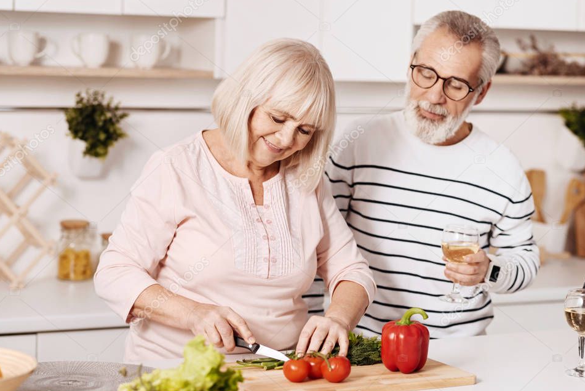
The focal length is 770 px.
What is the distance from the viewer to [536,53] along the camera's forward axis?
3.00 m

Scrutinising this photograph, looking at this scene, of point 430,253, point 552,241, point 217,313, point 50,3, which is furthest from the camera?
point 552,241

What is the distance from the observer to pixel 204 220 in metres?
1.54

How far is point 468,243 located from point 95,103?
1.36 meters

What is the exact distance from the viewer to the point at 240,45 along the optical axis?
95.2 inches

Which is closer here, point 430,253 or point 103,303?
point 430,253

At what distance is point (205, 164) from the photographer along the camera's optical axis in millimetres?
1594

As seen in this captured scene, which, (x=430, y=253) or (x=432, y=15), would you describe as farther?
(x=432, y=15)

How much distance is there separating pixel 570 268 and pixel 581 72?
76 cm

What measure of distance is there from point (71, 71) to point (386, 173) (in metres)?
1.04

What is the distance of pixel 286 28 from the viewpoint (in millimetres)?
2449

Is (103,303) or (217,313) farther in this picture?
(103,303)

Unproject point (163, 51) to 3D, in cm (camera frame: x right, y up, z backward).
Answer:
(-42, 47, -250)

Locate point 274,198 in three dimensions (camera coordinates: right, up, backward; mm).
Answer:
(-38, -6, -1634)

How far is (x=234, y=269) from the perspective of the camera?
154 centimetres

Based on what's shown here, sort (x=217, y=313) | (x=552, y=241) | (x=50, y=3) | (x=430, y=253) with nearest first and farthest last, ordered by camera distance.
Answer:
(x=217, y=313) → (x=430, y=253) → (x=50, y=3) → (x=552, y=241)

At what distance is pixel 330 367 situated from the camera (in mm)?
1334

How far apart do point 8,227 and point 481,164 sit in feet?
4.83

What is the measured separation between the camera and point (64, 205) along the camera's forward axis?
2572 millimetres

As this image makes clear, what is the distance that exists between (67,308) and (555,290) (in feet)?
5.25

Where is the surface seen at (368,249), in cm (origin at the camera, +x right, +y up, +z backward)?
(19, -13, -191)

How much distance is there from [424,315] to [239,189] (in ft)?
1.50

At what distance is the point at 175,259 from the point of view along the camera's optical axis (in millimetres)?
1553
